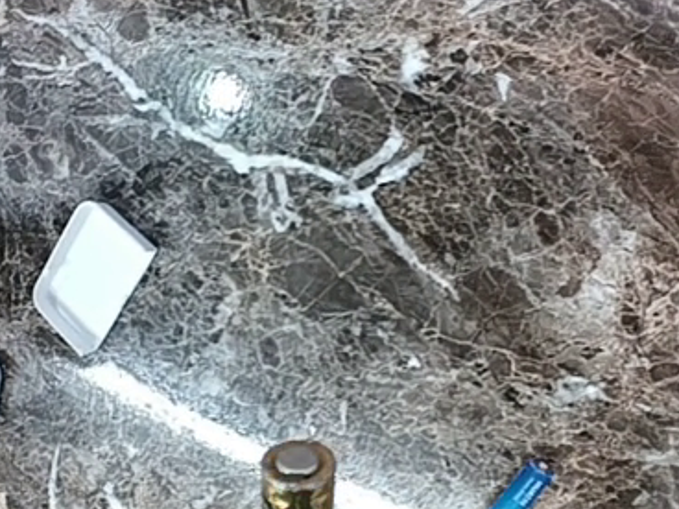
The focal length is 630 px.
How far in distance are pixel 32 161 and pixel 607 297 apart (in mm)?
235

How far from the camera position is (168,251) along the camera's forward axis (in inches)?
9.24

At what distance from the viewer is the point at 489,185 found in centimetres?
20.0

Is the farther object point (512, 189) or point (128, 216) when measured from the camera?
point (128, 216)

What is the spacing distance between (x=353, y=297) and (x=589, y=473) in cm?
10.2

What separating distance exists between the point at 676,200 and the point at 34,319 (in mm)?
258

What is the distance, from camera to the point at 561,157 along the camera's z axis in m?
0.193

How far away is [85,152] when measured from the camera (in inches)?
9.58

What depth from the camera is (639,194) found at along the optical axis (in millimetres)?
186

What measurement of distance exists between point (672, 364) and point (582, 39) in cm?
10.9

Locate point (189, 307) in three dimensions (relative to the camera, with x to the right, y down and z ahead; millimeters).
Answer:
(-57, 20, 233)

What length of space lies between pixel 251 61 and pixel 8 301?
0.157 m

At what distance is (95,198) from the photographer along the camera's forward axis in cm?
24.3

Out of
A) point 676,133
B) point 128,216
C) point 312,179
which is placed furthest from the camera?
point 128,216

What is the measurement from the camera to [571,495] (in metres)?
0.197

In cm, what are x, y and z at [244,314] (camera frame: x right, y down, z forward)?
(-3.4, 2.2, 22.7)

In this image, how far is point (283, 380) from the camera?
0.224m

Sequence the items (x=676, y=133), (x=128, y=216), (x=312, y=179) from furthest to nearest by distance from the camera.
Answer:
(x=128, y=216) → (x=312, y=179) → (x=676, y=133)

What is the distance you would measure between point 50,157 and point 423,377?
0.582 feet

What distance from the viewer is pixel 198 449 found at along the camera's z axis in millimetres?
237

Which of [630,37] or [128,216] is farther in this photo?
[128,216]

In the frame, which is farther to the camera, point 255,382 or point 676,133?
point 255,382

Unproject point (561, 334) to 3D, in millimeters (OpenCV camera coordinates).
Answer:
(72, 26, 196)
